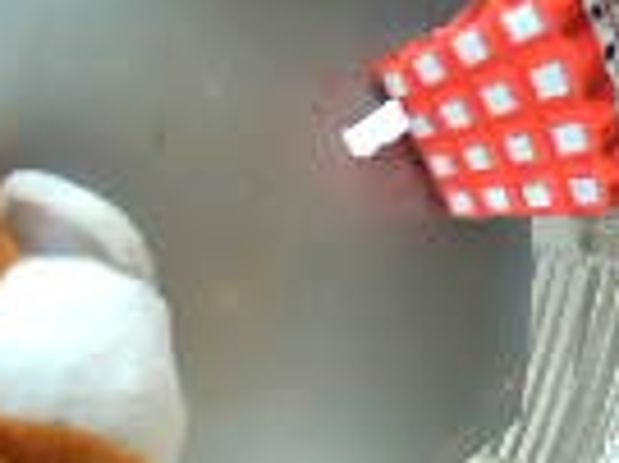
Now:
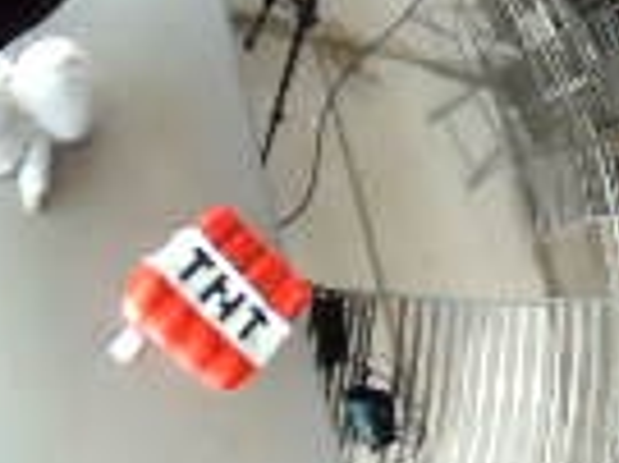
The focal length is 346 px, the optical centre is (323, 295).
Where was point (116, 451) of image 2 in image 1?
[301, 304]
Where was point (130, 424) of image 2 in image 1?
[336, 257]
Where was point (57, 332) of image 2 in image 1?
[259, 52]
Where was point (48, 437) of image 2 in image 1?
[178, 250]
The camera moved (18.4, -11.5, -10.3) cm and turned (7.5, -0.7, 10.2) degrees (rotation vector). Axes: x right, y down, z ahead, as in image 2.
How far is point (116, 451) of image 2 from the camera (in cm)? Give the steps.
In image 1: (301, 304)
Lens distortion: too large to triangulate
Depth by eye ≈ 27.1 cm
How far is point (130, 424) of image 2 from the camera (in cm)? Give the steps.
In image 1: (336, 257)
Lens distortion: too large to triangulate
Depth by eye ≈ 28.0 cm
